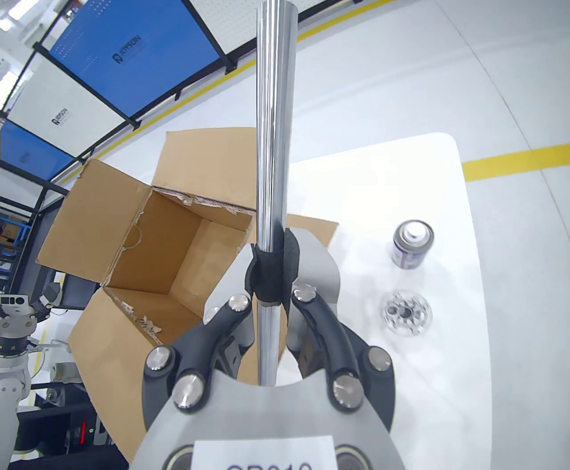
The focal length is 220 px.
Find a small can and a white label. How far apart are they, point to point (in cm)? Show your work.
Small can: pixel (412, 235), depth ≈ 25.6 cm
White label: pixel (299, 452), depth ≈ 5.1 cm
Gap in the image plane ≈ 16.4 cm
Depth gap = 25.6 − 5.1 = 20.5 cm
Distance = √(gap in the image plane² + depth gap²) = √(16.4² + 20.5²) = 26.3 cm
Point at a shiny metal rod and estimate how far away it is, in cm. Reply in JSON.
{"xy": [276, 15], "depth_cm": 7.8}
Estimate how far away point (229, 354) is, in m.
0.08
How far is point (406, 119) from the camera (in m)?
1.08
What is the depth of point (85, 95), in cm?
209.6
